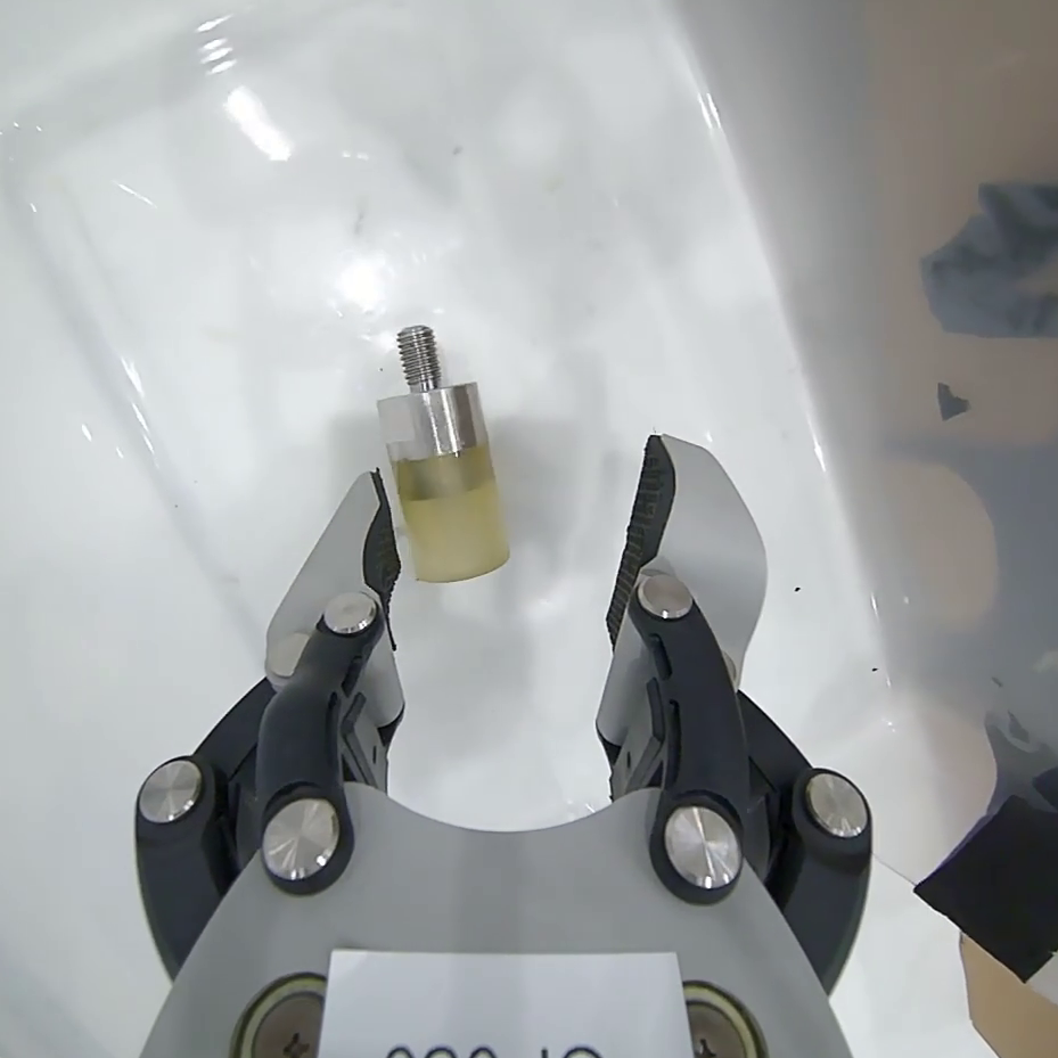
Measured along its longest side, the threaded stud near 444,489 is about 6.2 cm.
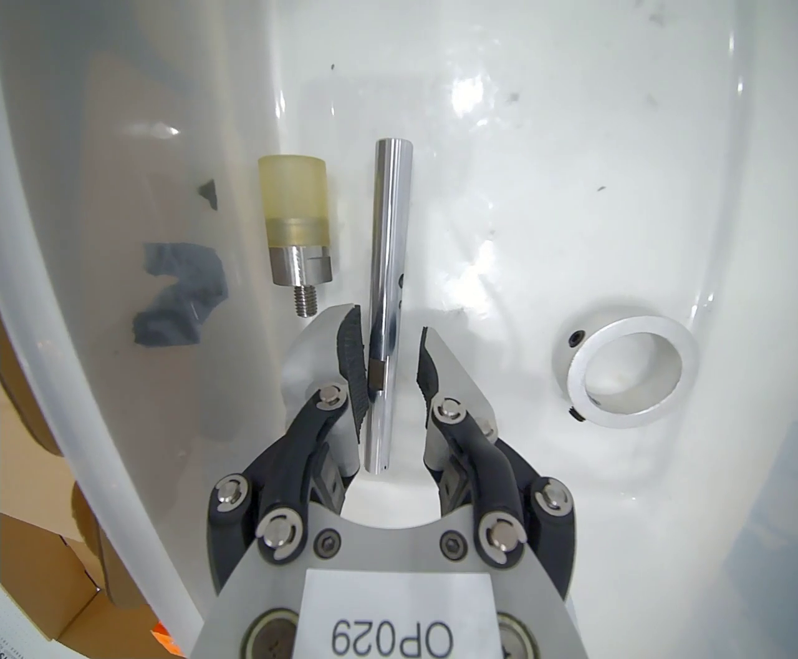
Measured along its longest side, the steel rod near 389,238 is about 15.3 cm.
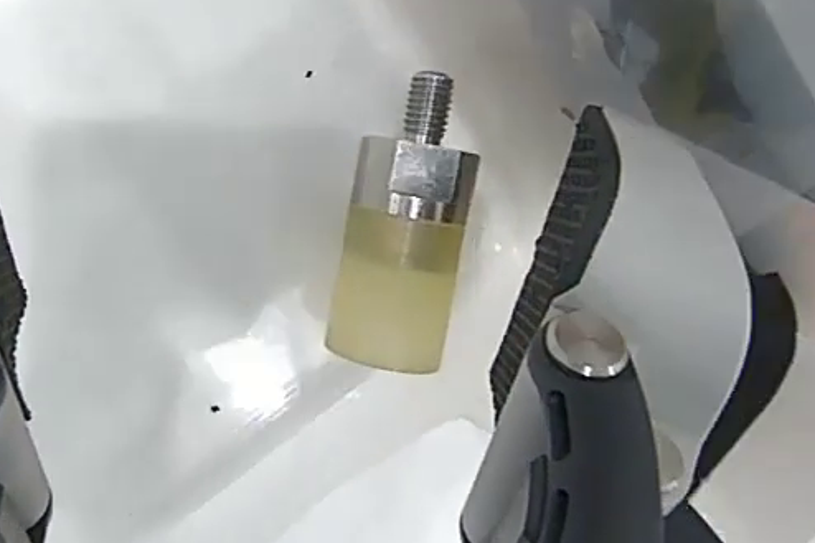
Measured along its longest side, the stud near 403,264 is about 6.1 cm.
